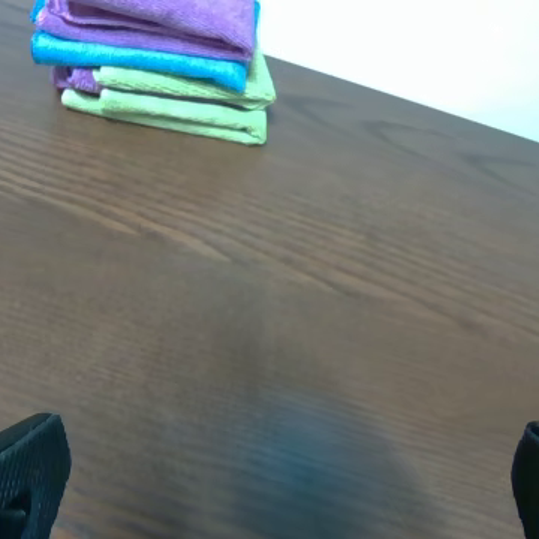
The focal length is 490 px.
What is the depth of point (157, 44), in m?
0.362
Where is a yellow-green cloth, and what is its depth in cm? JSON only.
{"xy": [126, 80], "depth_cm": 36.8}
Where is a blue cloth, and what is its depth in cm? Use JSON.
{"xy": [56, 51], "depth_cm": 35.1}
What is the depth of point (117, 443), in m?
0.222
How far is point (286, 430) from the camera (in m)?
0.247
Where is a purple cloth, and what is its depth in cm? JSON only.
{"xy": [186, 27], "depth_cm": 35.2}
